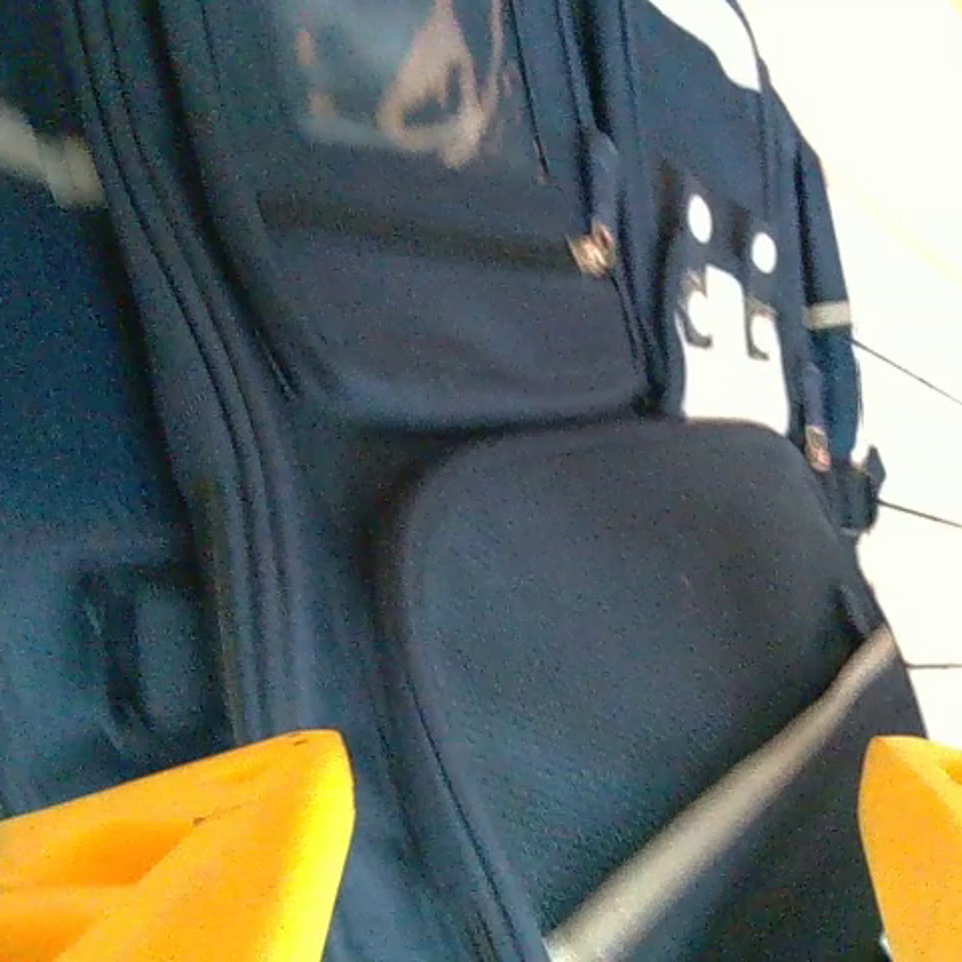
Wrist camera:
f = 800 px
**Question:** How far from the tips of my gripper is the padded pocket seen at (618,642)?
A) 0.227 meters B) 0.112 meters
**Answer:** B

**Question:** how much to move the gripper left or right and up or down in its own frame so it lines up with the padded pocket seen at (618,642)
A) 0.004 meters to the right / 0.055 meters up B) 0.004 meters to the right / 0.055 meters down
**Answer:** B

